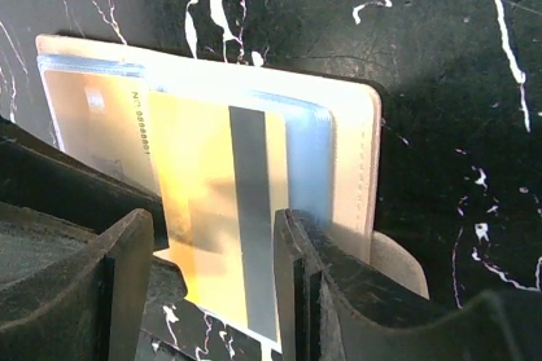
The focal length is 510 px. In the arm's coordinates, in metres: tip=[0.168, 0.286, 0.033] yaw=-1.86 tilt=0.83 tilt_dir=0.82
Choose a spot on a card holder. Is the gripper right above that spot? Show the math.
Card holder: pixel (354, 170)
Going straight down, the gripper lands at: (246, 198)
Error right in the image: about 0.033 m
Error up in the image: about 0.023 m
Image right, in the arm's axes = (cos(yaw), sin(yaw)) = (cos(-1.86), sin(-1.86)) = (-0.285, -0.958)
Image up, in the arm's axes = (-sin(yaw), cos(yaw)) = (0.958, -0.285)
Move = error right * image right + error up * image up = 0.033 * (-0.285, -0.958) + 0.023 * (0.958, -0.285) = (0.013, -0.038) m
New position = tip + move = (0.168, 0.286) + (0.013, -0.038) = (0.181, 0.248) m
Length of the move = sqrt(0.013^2 + (-0.038)^2) = 0.040 m
Lined up (within 0.02 m)? 0.040 >= 0.02, so no
